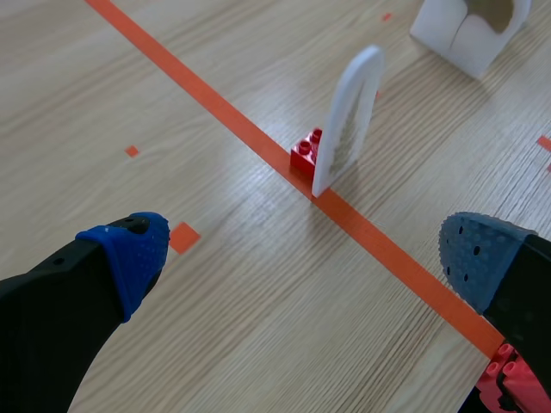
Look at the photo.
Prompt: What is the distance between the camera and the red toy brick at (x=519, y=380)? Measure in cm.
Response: 19.5

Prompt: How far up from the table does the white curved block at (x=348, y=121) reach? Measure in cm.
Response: 10.7

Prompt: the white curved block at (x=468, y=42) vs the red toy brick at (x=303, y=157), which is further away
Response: white curved block

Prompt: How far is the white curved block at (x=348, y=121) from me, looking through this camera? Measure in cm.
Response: 21.5

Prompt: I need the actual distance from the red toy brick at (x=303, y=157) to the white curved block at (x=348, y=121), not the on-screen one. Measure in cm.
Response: 5.7

